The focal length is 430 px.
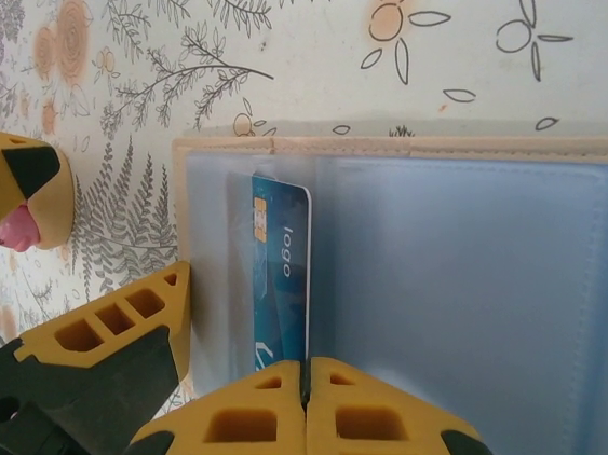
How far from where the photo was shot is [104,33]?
203 mm

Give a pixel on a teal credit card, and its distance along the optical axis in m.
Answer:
(281, 262), 0.104 m

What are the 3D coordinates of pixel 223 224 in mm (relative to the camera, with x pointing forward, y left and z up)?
(149, 28, 1)

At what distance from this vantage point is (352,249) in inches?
4.48

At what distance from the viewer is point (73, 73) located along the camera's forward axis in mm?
230

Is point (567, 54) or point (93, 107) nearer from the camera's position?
point (567, 54)

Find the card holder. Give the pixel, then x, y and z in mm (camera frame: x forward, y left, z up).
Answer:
[464,293], at (94, -36, -15)

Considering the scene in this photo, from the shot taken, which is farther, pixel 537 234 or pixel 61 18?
pixel 61 18

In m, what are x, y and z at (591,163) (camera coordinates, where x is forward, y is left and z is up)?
(0.080, -0.054, 0.012)

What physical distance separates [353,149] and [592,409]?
78 mm

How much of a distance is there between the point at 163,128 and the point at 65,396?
0.11 meters

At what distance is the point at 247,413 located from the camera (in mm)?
71

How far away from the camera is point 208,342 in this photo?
0.522ft

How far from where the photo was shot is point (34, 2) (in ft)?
0.85

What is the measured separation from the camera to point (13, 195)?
0.629ft

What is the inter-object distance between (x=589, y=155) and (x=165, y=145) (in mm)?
149

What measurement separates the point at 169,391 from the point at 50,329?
47 mm

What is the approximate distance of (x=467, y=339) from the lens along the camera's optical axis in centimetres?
9.5

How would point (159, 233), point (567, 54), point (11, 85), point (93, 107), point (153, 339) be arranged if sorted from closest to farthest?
point (567, 54), point (153, 339), point (159, 233), point (93, 107), point (11, 85)
